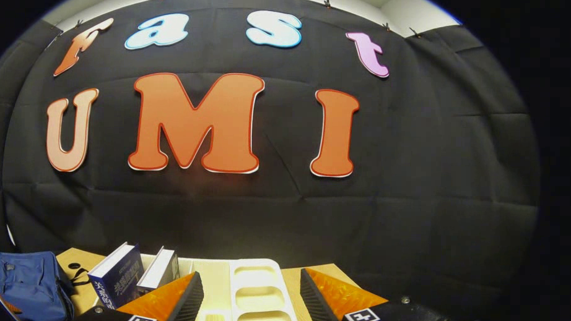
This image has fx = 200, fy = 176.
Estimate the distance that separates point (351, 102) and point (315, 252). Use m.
0.559 metres
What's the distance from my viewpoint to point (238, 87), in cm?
49.1 centimetres
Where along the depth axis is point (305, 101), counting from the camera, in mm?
550 millimetres
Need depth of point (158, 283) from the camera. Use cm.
16.8 centimetres
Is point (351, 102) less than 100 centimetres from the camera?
Yes
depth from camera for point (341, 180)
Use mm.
590 millimetres
